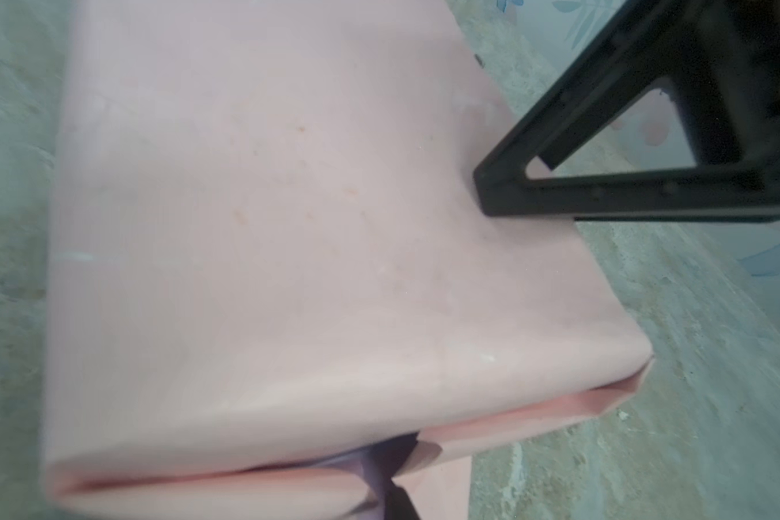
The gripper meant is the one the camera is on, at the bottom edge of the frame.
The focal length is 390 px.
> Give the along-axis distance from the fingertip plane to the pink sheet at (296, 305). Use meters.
0.006m from the fingertips.
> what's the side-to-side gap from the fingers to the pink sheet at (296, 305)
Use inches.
From here, 0.4in to the left.
